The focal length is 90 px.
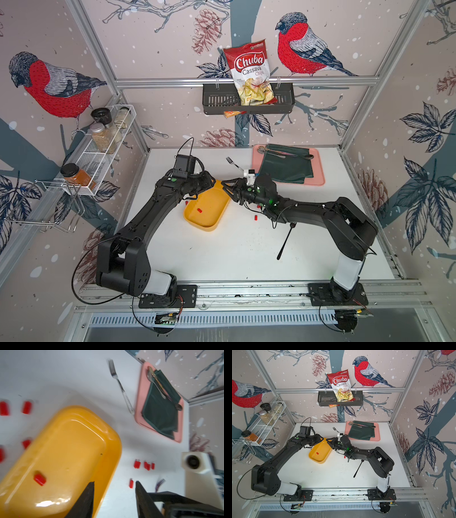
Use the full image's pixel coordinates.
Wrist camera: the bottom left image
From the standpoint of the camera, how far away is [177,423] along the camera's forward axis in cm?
50.3

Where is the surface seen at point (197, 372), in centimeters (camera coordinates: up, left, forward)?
(30.6, -45.2, 47.4)

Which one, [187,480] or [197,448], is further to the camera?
[197,448]

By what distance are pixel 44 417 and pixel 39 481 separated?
4.96 inches

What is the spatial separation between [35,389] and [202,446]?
0.88 meters

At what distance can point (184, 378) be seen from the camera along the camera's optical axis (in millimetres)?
514

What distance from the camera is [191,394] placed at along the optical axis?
0.65 m

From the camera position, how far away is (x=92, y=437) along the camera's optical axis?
0.26 m

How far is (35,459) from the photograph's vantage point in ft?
0.65

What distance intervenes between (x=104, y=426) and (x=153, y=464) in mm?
281

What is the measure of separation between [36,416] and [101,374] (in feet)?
0.68

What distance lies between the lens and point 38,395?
0.21m

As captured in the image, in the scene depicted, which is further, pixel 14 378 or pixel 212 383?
pixel 212 383

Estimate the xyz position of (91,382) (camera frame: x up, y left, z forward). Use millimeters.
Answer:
(140, 58, 270)

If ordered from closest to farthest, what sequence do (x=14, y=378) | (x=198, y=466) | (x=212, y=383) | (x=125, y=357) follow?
(x=198, y=466), (x=14, y=378), (x=125, y=357), (x=212, y=383)

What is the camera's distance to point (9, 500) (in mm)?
178

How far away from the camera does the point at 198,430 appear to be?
63.7 cm
